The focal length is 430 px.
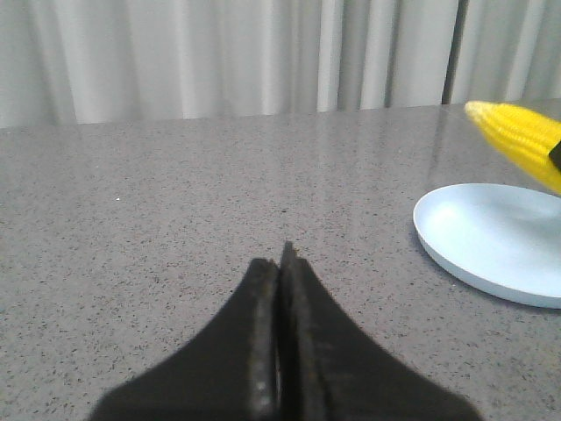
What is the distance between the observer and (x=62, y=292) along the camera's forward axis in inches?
13.89

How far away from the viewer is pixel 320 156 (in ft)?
1.97

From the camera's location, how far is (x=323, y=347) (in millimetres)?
76

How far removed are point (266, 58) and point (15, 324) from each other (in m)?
0.55

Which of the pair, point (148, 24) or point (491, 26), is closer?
point (148, 24)

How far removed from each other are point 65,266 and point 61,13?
1.457 ft

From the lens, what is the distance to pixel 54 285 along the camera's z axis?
361 millimetres

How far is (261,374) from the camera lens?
6.7 cm

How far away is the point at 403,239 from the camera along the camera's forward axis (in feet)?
1.37

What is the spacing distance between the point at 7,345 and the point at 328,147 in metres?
0.45

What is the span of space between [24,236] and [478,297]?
41.9cm

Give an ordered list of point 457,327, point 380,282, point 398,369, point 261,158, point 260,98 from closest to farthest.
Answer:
1. point 398,369
2. point 457,327
3. point 380,282
4. point 261,158
5. point 260,98

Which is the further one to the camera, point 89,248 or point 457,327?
point 89,248

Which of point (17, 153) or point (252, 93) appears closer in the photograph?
point (17, 153)

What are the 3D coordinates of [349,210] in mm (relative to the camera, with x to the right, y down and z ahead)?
(74, 22, 468)

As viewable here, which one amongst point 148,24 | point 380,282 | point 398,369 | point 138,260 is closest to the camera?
point 398,369

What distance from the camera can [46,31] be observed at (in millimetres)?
674

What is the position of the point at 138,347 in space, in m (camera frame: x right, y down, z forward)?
(-0.100, 0.109, 0.302)

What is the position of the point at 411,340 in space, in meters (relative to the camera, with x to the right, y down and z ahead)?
(0.092, 0.106, 0.307)

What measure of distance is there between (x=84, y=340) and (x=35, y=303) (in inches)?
2.64

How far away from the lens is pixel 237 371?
67 millimetres

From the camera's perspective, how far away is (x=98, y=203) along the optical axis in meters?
0.49

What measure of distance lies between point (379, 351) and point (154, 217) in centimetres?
41.1
